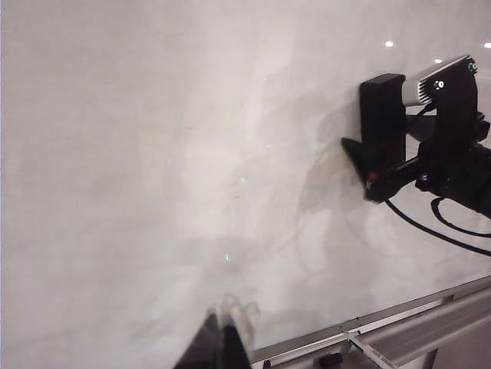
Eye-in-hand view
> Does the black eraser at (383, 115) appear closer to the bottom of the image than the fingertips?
no
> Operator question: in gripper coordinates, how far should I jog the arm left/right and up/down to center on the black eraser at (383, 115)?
right 15.5 cm, then up 6.9 cm
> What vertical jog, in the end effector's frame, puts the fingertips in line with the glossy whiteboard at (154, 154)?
up 6.4 cm
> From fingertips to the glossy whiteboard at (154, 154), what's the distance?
15.3 cm
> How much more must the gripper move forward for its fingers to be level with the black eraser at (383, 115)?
23.0 cm
